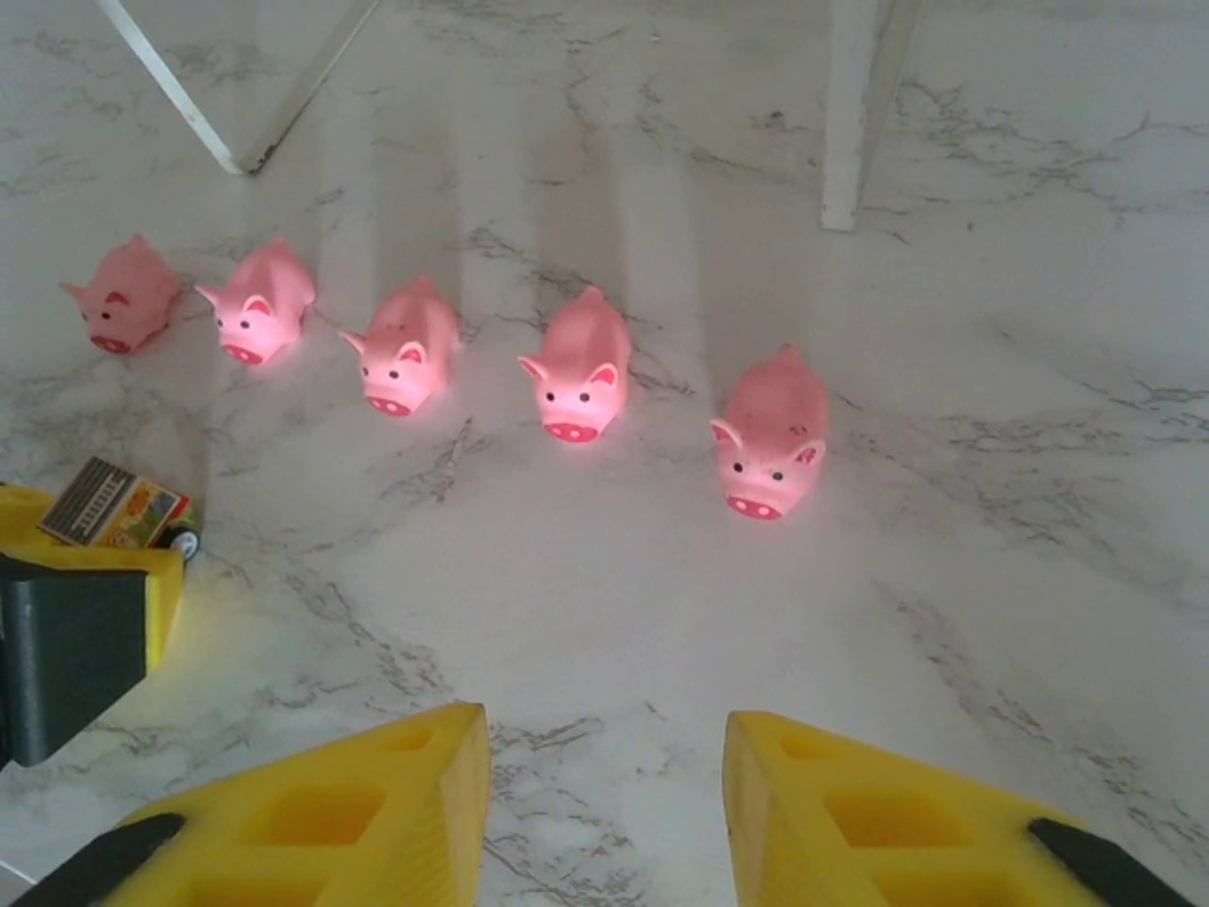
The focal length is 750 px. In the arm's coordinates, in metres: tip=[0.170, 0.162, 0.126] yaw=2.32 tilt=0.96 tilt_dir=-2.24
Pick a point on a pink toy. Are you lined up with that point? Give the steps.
Pink toy: pixel (769, 433)
Where the gripper would land if lowered vertically: (705, 813)
Offset right in the image: about 0.026 m
Offset up in the image: about 0.094 m
Image right, in the arm's axes = (cos(yaw), sin(yaw)) = (cos(2.32), sin(2.32)) = (-0.681, 0.732)
Image up, in the arm's axes = (-sin(yaw), cos(yaw)) = (-0.732, -0.681)
Move = offset right * image right + offset up * image up = 0.026 * (-0.681, 0.732) + 0.094 * (-0.732, -0.681) = (-0.087, -0.045) m
Target = tip + move = (0.170, 0.162) + (-0.087, -0.045) = (0.083, 0.117) m
Distance to move = sqrt((-0.087)^2 + (-0.045)^2) = 0.098 m
Lined up (within 0.02 m)? 0.098 >= 0.02, so no
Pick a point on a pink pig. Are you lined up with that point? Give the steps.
Pink pig: pixel (127, 297)
Where the gripper would land if lowered vertically: (705, 813)
Offset right in the image: about -0.223 m
Offset up in the image: about 0.190 m
Image right, in the arm's axes = (cos(yaw), sin(yaw)) = (cos(2.32), sin(2.32)) = (-0.681, 0.732)
Image up, in the arm's axes = (-sin(yaw), cos(yaw)) = (-0.732, -0.681)
Move = offset right * image right + offset up * image up = -0.223 * (-0.681, 0.732) + 0.190 * (-0.732, -0.681) = (0.013, -0.293) m
Target = tip + move = (0.170, 0.162) + (0.013, -0.293) = (0.183, -0.131) m
Distance to move = sqrt(0.013^2 + (-0.293)^2) = 0.293 m
Lined up (within 0.02 m)? 0.293 >= 0.02, so no
